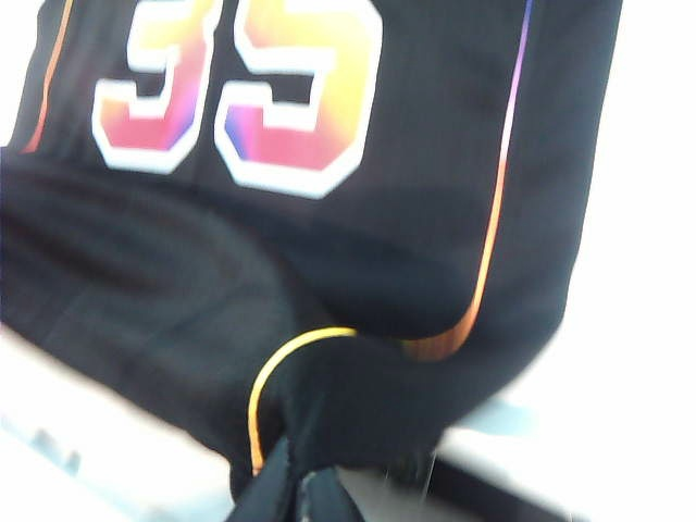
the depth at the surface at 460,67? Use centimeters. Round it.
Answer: The distance from the camera to the surface at 460,67 is 25 cm.
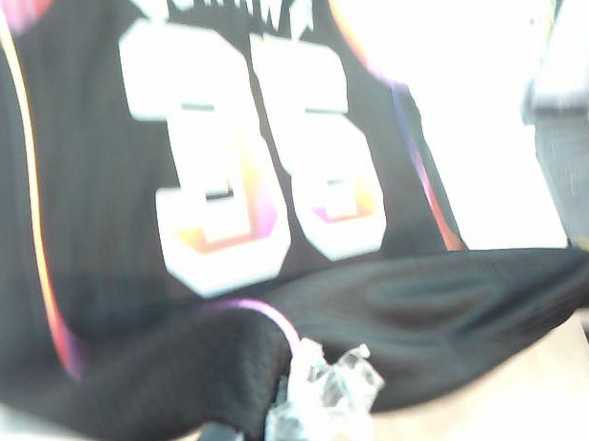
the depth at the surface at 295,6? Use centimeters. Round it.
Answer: The distance from the camera to the surface at 295,6 is 44 cm.
